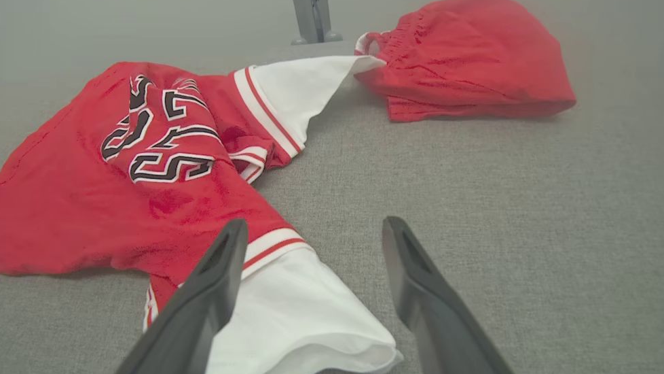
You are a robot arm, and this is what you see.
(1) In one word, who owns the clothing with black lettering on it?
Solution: Unknown
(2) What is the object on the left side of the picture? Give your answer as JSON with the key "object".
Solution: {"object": "red and white jersey"}
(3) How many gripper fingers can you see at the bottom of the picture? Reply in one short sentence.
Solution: I can see two gripper fingers.
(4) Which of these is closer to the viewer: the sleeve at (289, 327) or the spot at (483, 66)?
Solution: The sleeve at (289, 327).
